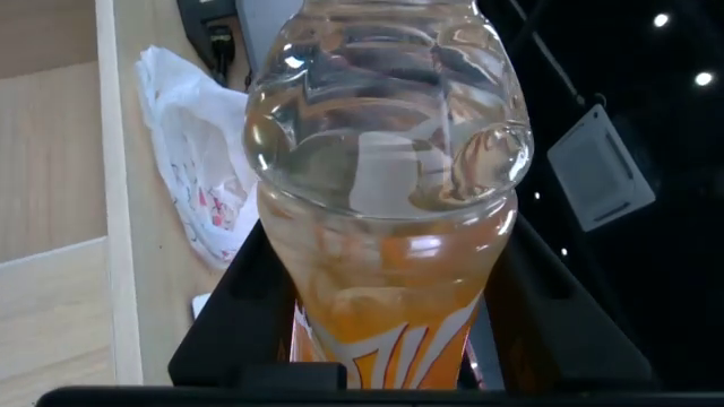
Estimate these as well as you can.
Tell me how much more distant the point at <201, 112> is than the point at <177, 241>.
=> about 17.0 cm
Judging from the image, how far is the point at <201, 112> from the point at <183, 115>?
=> about 3.5 cm
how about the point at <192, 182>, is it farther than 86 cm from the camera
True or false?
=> false
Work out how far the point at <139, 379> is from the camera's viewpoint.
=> about 27.6 cm
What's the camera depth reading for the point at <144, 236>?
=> about 34.4 cm
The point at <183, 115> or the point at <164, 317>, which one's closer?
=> the point at <164, 317>
